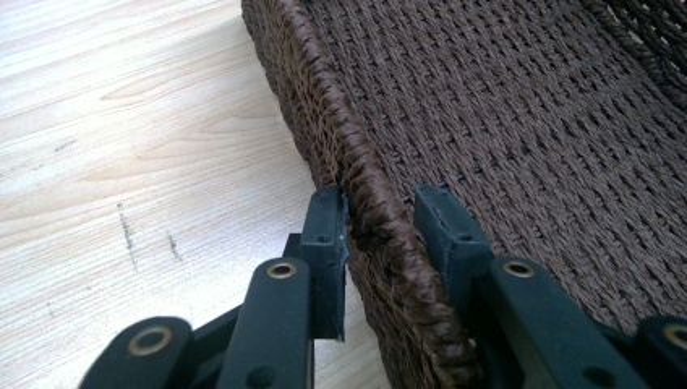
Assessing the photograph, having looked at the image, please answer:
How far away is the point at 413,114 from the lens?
8.74 inches

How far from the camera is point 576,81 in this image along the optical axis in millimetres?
239

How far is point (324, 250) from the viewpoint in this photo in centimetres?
7.7

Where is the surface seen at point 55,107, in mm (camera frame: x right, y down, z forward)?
(-185, -56, 224)

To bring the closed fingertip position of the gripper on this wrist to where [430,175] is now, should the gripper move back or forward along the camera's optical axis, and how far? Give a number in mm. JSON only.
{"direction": "forward", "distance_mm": 92}

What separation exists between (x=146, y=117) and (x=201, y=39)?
0.073m

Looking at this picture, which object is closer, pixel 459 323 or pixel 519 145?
pixel 459 323

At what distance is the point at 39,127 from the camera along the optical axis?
218 mm

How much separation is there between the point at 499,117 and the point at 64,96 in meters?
0.283

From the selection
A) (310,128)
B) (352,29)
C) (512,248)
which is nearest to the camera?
(310,128)

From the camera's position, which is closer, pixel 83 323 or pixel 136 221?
pixel 83 323

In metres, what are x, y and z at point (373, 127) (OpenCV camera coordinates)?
(0.018, -0.042, 0.217)

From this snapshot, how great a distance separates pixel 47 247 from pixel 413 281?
20.6cm

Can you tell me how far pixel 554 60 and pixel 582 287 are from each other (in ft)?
0.516

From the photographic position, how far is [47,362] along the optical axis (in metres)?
0.165

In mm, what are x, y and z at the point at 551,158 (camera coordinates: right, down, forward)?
(127, -22, 214)

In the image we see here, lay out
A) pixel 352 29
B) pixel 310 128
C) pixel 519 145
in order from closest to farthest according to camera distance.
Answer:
pixel 310 128 → pixel 519 145 → pixel 352 29

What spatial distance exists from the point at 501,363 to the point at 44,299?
8.42 inches

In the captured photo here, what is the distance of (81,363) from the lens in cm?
16.6

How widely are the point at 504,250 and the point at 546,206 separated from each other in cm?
3.9

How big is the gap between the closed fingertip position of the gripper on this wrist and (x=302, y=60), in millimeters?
66

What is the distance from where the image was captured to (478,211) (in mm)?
197

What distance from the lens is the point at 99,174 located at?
0.677 feet

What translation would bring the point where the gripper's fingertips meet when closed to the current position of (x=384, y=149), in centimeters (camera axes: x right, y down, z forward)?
(1.5, -3.4, 9.7)

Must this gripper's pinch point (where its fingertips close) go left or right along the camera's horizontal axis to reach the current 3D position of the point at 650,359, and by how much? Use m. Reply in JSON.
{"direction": "right", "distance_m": 0.039}

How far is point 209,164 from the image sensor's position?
212mm

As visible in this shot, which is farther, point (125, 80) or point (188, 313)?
point (125, 80)
